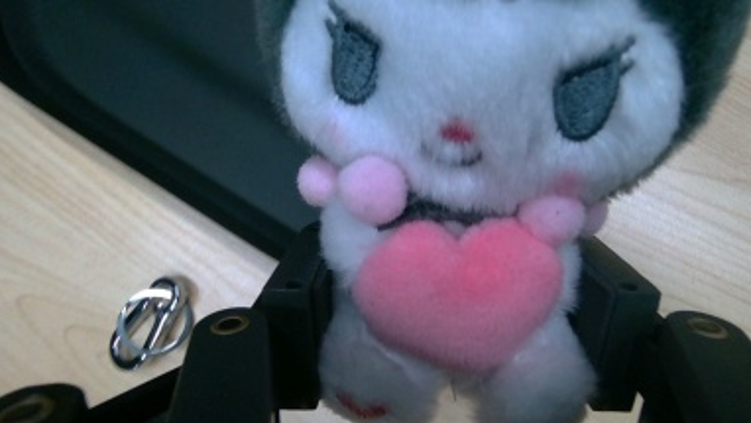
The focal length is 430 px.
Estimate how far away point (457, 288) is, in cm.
7.0
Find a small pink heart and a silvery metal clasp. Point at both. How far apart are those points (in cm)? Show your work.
Small pink heart: pixel (455, 296), depth ≈ 7.0 cm
Silvery metal clasp: pixel (160, 302), depth ≈ 19.7 cm
Offset across the image ≈ 12.4 cm
Depth offset = 19.7 − 7.0 = 12.7 cm
Distance = √(offset across the image² + depth offset²) = √(12.4² + 12.7²) = 17.7 cm
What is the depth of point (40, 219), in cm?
21.0
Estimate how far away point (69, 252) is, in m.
0.21
